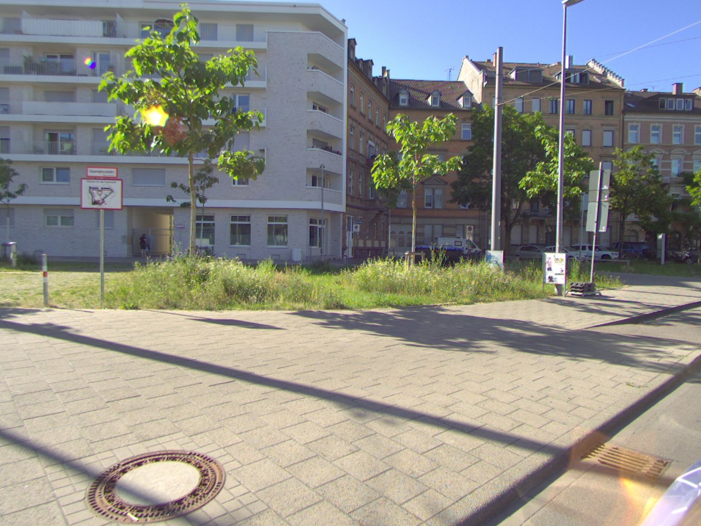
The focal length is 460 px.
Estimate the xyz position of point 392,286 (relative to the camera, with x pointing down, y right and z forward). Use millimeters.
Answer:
(611, 1117, 12475)

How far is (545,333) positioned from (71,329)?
730 cm

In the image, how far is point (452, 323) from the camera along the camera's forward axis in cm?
823

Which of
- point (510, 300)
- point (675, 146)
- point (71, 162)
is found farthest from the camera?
point (675, 146)

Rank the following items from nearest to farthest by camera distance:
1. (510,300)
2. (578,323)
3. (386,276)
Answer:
(578,323) → (510,300) → (386,276)

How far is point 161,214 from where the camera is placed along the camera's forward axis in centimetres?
4082

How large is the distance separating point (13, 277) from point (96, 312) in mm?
8648

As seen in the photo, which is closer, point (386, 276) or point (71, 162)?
point (386, 276)

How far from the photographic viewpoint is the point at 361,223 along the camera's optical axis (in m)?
36.7

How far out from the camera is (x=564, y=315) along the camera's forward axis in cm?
985

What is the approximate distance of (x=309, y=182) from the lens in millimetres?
35116

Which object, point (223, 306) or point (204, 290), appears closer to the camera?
point (223, 306)

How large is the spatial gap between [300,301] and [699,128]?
61.1 metres

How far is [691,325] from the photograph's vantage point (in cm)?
988

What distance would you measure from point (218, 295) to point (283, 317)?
2.38 metres

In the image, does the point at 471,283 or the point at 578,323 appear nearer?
the point at 578,323

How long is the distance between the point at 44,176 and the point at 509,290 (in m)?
34.3

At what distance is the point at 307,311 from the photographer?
8580mm

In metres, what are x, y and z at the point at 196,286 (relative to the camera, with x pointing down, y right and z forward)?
(0.49, -3.32, 9.66)

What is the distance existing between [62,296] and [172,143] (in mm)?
3910

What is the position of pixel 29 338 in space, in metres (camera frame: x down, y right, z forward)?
(0.93, -4.13, 5.67)

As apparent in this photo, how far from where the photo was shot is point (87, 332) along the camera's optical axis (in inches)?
245

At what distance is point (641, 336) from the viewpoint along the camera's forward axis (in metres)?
7.84
